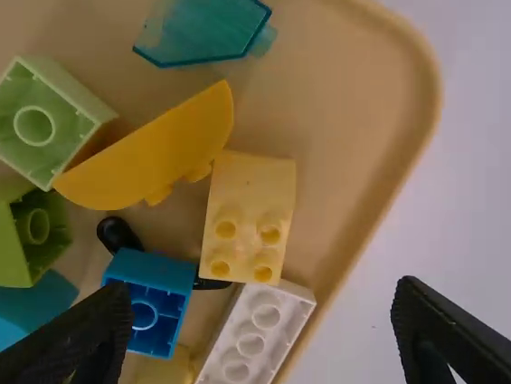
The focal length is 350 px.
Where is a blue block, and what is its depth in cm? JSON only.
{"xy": [150, 301], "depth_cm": 13.1}
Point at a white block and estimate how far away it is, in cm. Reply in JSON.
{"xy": [256, 334], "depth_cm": 15.7}
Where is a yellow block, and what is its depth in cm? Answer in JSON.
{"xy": [250, 216], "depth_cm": 13.4}
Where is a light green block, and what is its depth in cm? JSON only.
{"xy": [38, 122], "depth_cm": 11.8}
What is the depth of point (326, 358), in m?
0.178
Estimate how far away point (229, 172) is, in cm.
13.5
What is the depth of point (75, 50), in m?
0.132
